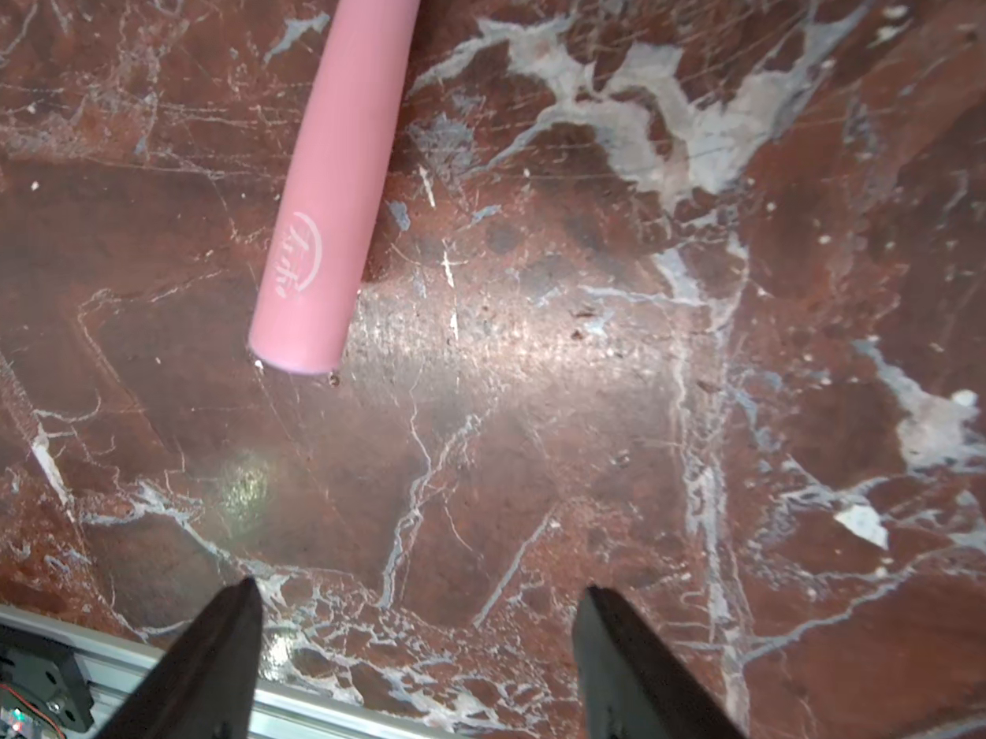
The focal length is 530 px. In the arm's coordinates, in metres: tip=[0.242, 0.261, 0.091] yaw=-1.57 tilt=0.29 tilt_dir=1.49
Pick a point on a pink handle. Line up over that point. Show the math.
Pink handle: pixel (334, 186)
Spot straight below the gripper: (493, 363)
Offset right in the picture ≈ -0.037 m
Offset up in the picture ≈ 0.056 m
Picture right, in the arm's axes = (cos(yaw), sin(yaw)) = (cos(-1.57), sin(-1.57)) = (0.001, -1.000)
Picture up, in the arm's axes = (-sin(yaw), cos(yaw)) = (1.000, 0.001)
Move = offset right × picture right + offset up × picture up = -0.037 × (0.001, -1.000) + 0.056 × (1.000, 0.001) = (0.056, 0.037) m
New position = tip + move = (0.242, 0.261) + (0.056, 0.037) = (0.298, 0.298) m
Length of the move = √(0.056² + 0.037²) = 0.067 m
Already lined up (within 0.02 m)? 0.067 ≥ 0.02, so no
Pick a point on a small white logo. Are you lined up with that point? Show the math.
Small white logo: pixel (298, 258)
Spot straight below the gripper: (493, 363)
Offset right in the picture ≈ -0.044 m
Offset up in the picture ≈ 0.041 m
Picture right, in the arm's axes = (cos(yaw), sin(yaw)) = (cos(-1.57), sin(-1.57)) = (0.001, -1.000)
Picture up, in the arm's axes = (-sin(yaw), cos(yaw)) = (1.000, 0.001)
Move = offset right × picture right + offset up × picture up = -0.044 × (0.001, -1.000) + 0.041 × (1.000, 0.001) = (0.041, 0.044) m
New position = tip + move = (0.242, 0.261) + (0.041, 0.044) = (0.283, 0.305) m
Length of the move = √(0.041² + 0.044²) = 0.060 m
Lined up (within 0.02 m)? 0.060 ≥ 0.02, so no
